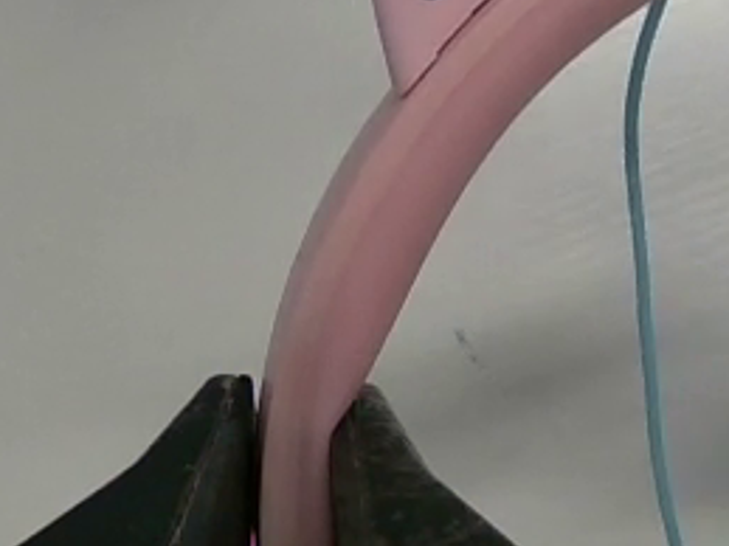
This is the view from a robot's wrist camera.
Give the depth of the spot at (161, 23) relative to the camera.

33.7 cm

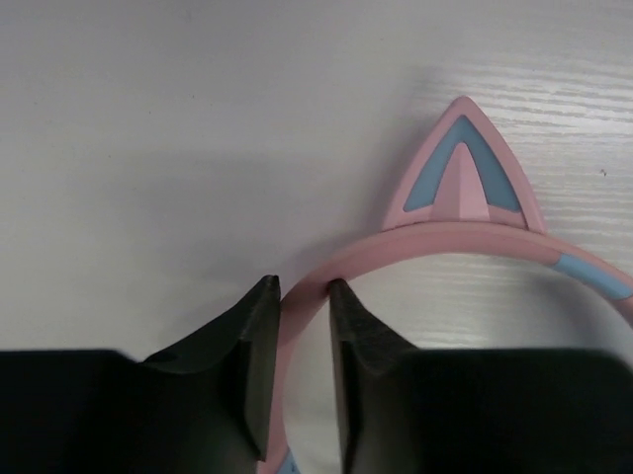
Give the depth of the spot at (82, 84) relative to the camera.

16.5 cm

